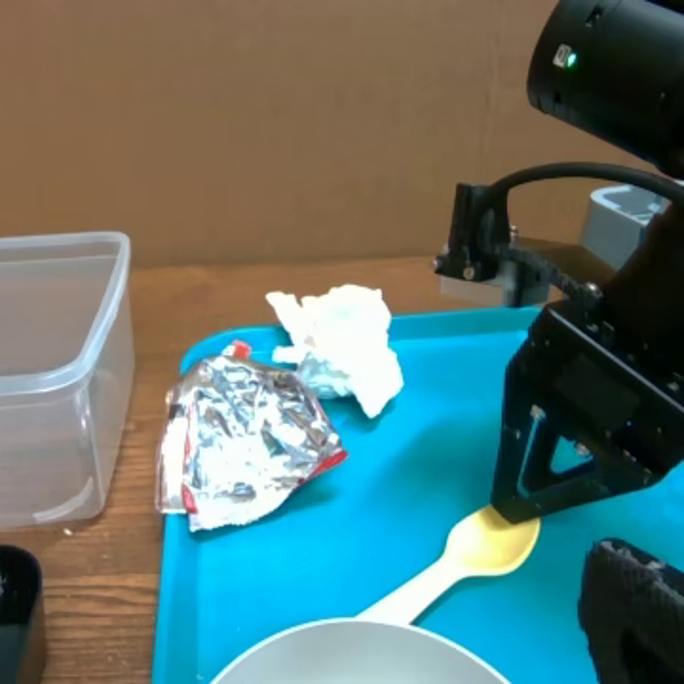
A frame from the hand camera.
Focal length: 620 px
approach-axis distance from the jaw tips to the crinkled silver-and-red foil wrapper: 190 mm
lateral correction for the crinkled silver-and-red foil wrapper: left: 22 mm
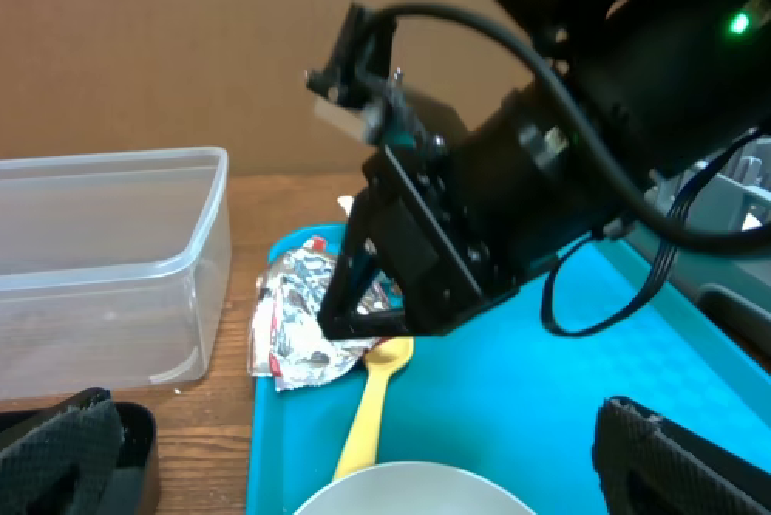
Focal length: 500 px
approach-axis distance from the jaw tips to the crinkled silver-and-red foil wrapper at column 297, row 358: 172 mm
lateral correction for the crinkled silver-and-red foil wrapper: left: 38 mm
